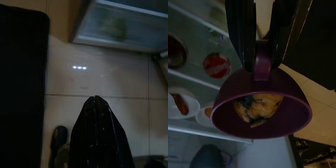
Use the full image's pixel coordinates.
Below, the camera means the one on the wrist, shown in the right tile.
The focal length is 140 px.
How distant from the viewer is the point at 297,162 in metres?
0.28

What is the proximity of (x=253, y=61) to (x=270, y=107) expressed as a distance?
0.06m

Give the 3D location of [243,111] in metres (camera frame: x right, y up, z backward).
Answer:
(-0.009, -0.028, -0.140)

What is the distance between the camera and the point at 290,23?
0.216ft

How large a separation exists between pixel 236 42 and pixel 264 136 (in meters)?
0.12

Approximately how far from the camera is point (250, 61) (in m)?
0.09

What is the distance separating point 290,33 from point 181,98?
0.39m

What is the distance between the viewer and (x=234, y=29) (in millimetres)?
73

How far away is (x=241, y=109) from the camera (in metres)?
0.14

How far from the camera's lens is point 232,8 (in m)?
0.07

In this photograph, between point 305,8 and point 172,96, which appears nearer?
point 305,8

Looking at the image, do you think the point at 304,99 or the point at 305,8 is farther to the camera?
the point at 304,99

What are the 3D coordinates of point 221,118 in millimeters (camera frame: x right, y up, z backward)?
(-33, -36, -144)

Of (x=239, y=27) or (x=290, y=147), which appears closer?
(x=239, y=27)

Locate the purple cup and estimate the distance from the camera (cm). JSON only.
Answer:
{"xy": [286, 119], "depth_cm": 15.7}

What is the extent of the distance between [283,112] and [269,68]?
0.288 feet

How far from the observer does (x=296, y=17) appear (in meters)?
0.07

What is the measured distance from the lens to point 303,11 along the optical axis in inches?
2.49
